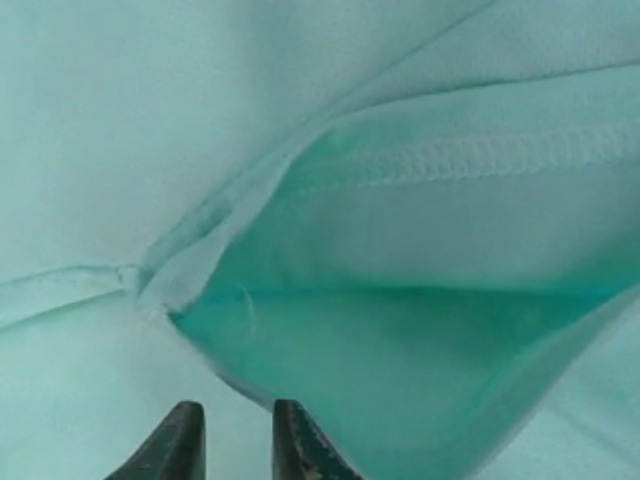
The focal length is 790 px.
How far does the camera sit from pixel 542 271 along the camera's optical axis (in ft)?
0.567

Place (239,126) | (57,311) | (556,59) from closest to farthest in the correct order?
(556,59) < (239,126) < (57,311)

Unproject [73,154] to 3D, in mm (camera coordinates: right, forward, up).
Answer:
(-65, 206, 22)

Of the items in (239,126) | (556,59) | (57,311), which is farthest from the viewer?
(57,311)

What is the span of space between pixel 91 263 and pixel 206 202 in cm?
4.1

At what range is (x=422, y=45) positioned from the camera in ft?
0.585

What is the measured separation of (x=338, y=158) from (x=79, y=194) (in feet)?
0.240

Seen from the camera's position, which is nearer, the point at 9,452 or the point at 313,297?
the point at 313,297

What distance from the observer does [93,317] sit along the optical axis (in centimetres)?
21.2

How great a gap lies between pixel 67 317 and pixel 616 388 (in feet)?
0.462

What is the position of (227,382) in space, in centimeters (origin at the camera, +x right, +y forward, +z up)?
(-2.2, 18.7, -3.4)

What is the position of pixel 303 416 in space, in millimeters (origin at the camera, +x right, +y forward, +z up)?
(-3, 132, -30)

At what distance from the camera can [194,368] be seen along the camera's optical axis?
205mm

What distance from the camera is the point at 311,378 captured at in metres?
0.181

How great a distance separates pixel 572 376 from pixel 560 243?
0.031 m

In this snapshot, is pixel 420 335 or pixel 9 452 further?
pixel 9 452

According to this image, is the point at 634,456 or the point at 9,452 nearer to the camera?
the point at 634,456

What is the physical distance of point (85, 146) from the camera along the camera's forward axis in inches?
8.08

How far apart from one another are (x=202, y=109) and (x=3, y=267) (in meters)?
0.076

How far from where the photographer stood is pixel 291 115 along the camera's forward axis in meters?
0.189

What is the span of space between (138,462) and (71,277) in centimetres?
11.6

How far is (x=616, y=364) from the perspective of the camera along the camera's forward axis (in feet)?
0.576

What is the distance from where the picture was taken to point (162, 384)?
0.209 meters
